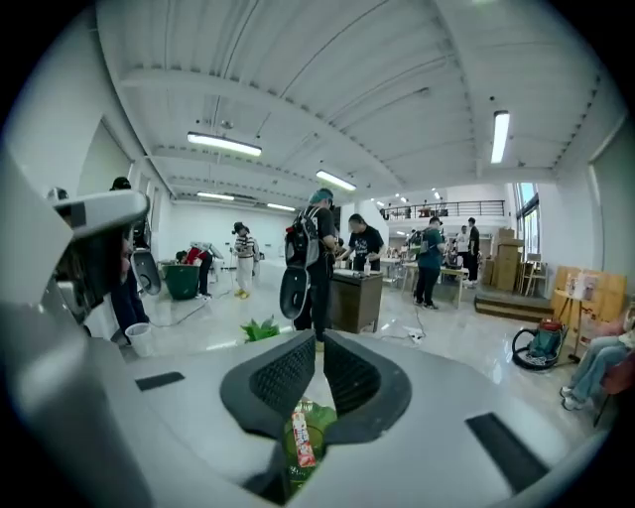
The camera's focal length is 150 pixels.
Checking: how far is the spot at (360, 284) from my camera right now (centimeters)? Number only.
142.0
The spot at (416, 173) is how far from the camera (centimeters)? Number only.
292.3
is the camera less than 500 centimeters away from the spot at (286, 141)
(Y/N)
Y
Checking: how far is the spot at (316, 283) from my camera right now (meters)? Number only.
1.310
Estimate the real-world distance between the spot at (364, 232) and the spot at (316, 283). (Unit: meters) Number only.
1.085
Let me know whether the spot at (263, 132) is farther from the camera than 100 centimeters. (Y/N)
Y
